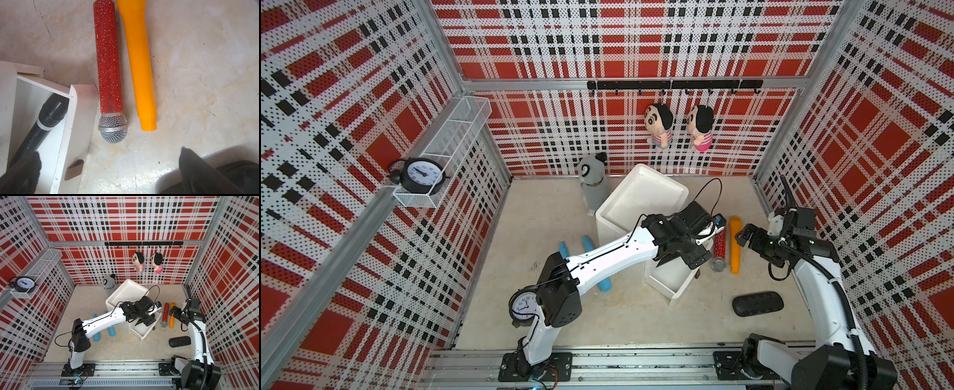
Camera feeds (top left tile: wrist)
Operator: I want to know the distance between the gripper fingertips and the microphone @ (45, 128). Give it in m.
Robot: 0.230 m
Operator: I want to know the distance between the gripper fingertips and the drawer @ (79, 110). Give it in m.
Robot: 0.154 m
